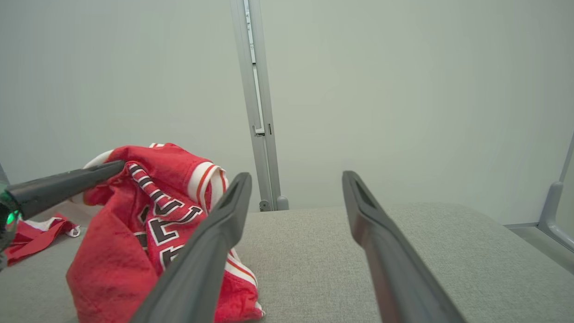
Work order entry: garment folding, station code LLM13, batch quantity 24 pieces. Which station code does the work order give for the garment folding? The work order gives station code LLM13.
Can you see whether point (523, 273) or the metal post at (258, 110) is farther from the camera? Reply in plain English. That would be the metal post at (258, 110).
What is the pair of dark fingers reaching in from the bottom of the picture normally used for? They are normally used for gripping and picking things up.
How much distance lies between point (523, 273) and the metal post at (258, 110), point to point in mm? Reply in plain English. That's roughly 594 mm.
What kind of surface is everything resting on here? A grey, speckled tabletop
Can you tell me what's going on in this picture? A dark gripper arm on the left holds up a crumpled red garment with white trim and dark lettering, while another gripper's two fingers reach over a grey surface in front of a pale wall.
